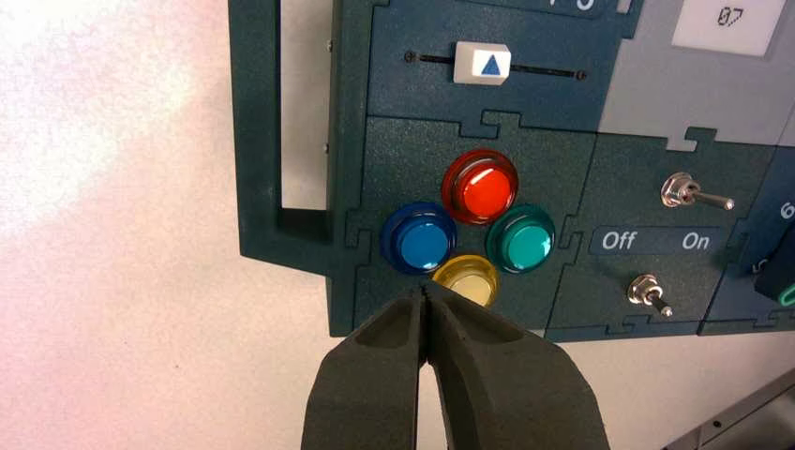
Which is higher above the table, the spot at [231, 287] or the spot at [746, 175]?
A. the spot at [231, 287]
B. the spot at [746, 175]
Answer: B.
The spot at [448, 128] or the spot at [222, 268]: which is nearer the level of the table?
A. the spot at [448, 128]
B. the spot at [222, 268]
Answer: B.
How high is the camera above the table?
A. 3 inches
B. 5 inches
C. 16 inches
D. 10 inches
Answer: D.
